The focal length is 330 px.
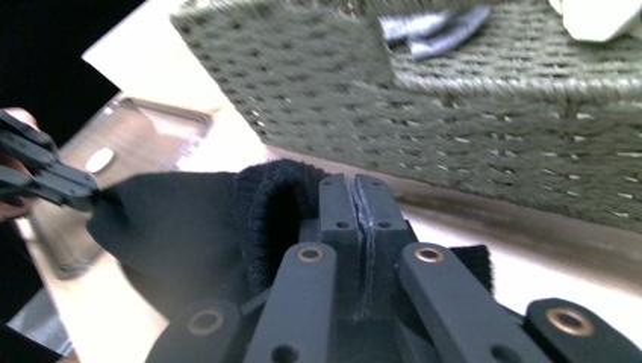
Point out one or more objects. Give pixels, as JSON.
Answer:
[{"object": "thick black cuff", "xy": [261, 204]}]

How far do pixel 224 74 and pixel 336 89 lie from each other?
0.10 m

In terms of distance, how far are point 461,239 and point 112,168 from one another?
38.8 cm

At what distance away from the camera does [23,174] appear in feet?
0.77

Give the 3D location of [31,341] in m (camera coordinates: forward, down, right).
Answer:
(0.453, 0.222, -0.400)

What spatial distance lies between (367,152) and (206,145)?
188 millimetres

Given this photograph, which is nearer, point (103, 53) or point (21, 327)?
point (103, 53)

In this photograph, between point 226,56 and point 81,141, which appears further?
point 81,141

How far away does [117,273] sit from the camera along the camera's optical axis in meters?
0.26

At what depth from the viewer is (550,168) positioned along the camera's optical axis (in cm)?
12.9

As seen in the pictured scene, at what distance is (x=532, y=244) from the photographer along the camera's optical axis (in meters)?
0.15

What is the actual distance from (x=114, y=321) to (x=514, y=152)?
0.27 meters

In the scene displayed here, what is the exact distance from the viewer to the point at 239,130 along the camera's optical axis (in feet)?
1.03

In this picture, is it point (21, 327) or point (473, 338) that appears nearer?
point (473, 338)

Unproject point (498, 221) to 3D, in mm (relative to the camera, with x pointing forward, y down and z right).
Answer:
(159, 20, 87)

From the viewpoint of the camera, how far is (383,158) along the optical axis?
19.2 centimetres

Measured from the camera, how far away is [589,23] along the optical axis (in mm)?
188

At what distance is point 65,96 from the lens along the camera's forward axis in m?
0.94
